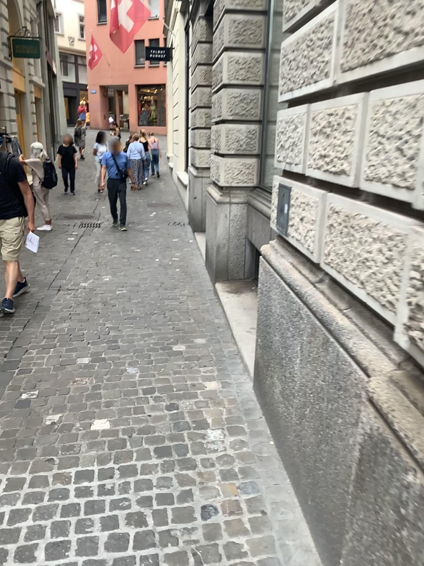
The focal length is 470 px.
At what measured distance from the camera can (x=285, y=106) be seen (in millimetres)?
2248

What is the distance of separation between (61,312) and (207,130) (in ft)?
7.80

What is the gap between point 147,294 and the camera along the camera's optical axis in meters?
4.61

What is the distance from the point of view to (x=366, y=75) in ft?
4.42

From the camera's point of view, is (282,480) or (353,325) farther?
(282,480)

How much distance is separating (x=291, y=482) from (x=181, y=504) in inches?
19.0

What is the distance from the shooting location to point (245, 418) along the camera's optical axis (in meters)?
2.55

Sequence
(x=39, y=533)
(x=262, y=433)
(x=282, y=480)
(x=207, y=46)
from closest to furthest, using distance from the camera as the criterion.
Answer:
1. (x=39, y=533)
2. (x=282, y=480)
3. (x=262, y=433)
4. (x=207, y=46)

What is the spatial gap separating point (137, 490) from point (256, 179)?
3.49 metres

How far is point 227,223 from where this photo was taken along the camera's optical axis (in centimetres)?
480

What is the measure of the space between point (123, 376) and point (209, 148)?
8.97 feet

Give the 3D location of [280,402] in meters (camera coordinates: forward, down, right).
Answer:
(2.21, 0.59, 0.33)

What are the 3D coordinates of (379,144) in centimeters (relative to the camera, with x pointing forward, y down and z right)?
(127, -36, 46)

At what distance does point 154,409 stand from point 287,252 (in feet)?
3.80

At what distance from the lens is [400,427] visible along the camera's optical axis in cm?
101

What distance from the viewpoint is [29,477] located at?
2082 mm

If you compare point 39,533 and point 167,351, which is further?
point 167,351

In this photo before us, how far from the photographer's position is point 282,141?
230 cm

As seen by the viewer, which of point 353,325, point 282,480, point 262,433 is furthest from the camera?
point 262,433

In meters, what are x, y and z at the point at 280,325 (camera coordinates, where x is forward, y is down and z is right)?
(2.21, 0.23, 0.33)

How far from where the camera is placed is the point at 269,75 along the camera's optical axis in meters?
4.39

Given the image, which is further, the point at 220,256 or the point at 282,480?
the point at 220,256

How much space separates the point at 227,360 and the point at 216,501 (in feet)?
4.41
